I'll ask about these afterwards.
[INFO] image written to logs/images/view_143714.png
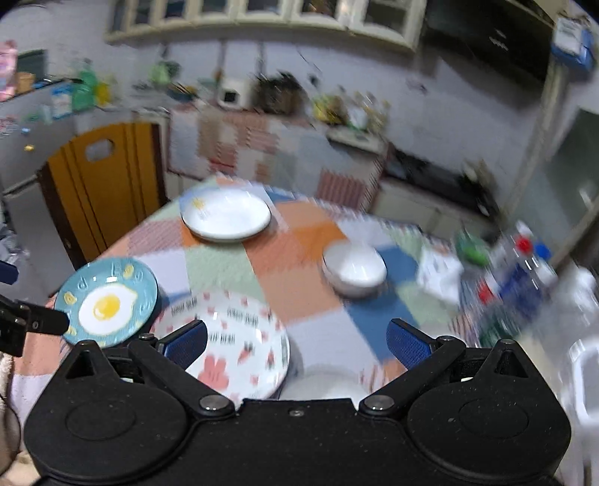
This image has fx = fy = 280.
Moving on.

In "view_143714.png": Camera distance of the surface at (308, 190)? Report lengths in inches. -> It's about 59.1 in away.
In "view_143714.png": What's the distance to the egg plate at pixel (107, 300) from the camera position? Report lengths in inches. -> The camera is 15.4 in from the egg plate at pixel (107, 300).
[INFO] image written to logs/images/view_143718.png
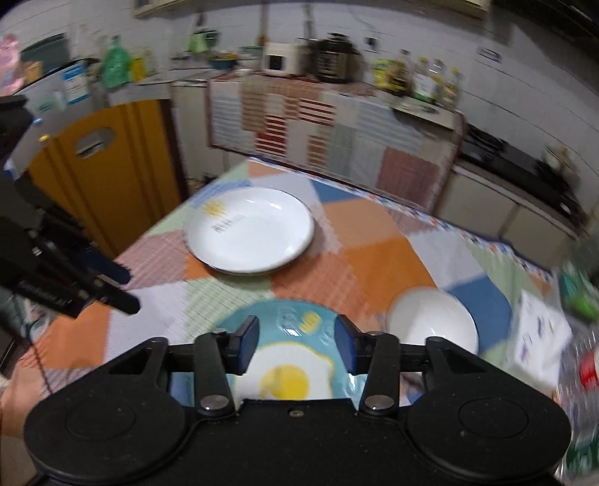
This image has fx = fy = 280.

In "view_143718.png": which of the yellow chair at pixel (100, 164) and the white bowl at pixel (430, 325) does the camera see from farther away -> The farther one is the yellow chair.
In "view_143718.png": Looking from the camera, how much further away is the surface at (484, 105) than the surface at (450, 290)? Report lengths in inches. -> 25.9 in more distance.
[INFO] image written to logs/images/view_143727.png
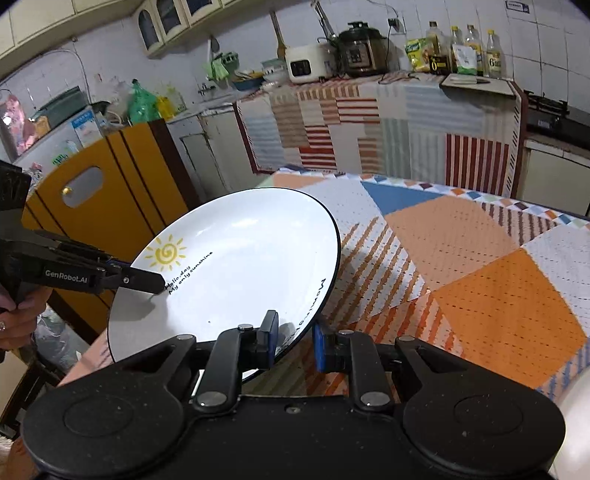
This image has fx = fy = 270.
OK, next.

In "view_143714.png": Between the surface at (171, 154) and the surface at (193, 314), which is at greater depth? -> The surface at (171, 154) sits farther back.
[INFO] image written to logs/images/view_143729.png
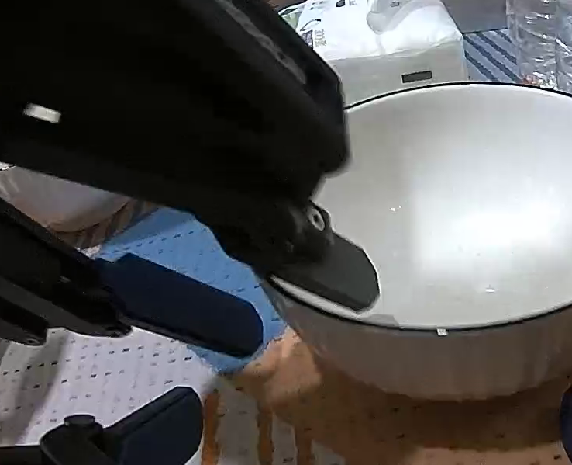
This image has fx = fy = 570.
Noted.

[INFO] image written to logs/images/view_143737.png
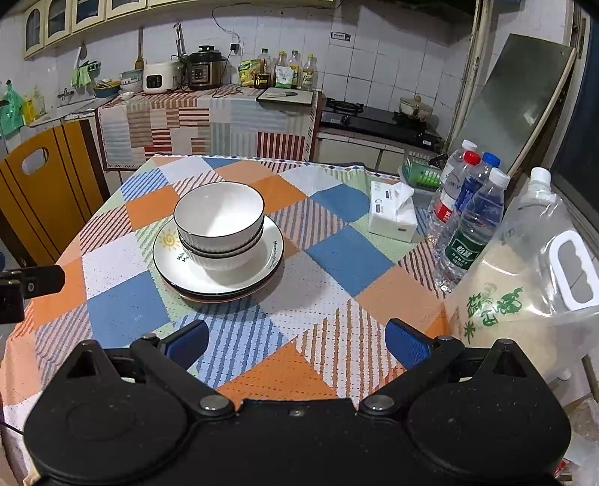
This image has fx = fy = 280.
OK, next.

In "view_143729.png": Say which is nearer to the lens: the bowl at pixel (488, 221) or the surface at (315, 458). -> The surface at (315, 458) is nearer.
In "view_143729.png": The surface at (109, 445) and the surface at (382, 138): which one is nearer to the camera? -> The surface at (109, 445) is the nearer one.
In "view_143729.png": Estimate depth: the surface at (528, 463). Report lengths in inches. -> 5.6 in from the camera.
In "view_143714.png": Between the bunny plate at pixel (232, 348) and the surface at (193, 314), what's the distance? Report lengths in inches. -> Looks like 3.2 in.
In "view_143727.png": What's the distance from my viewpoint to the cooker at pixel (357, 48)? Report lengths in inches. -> Depth: 39.4 in.
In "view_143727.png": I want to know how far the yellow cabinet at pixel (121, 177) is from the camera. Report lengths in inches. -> It's 17.3 in away.
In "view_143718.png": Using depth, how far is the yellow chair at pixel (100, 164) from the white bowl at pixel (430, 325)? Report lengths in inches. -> Roughly 27.0 in.
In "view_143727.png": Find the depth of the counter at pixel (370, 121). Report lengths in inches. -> Its depth is about 39.8 in.
